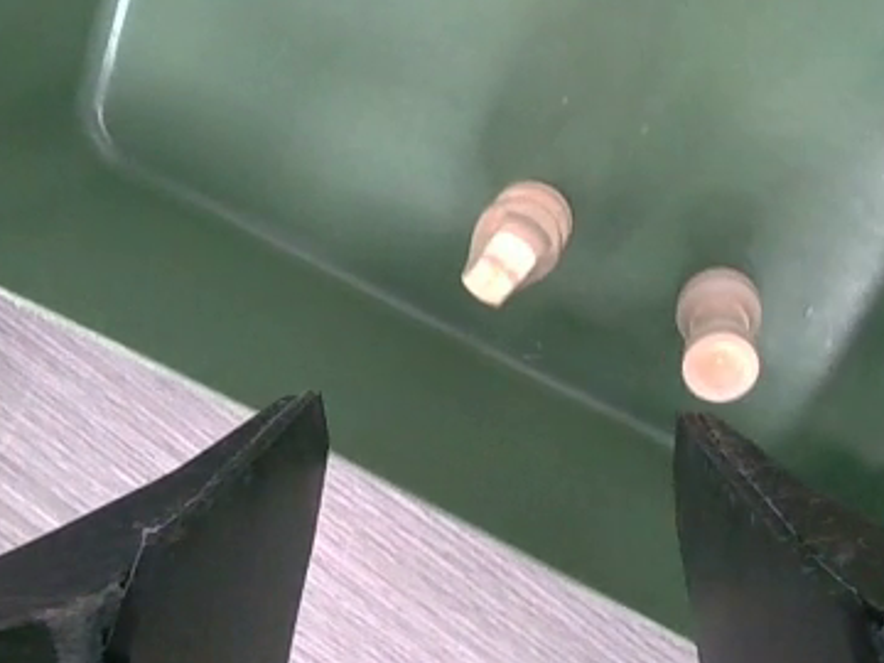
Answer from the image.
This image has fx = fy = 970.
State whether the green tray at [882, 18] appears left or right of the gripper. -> right
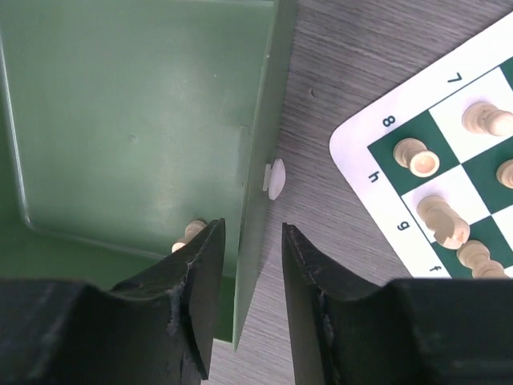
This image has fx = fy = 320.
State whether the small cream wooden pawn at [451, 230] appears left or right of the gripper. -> right
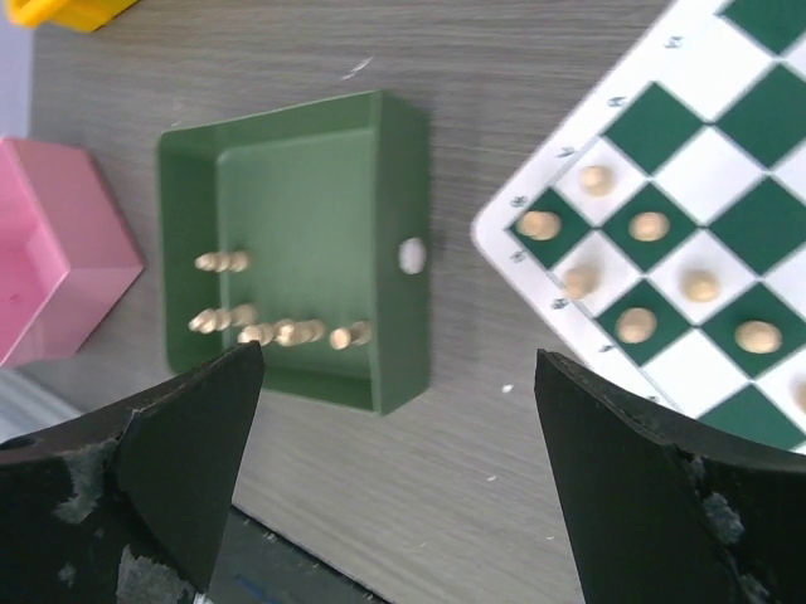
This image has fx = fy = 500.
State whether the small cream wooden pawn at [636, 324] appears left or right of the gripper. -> right
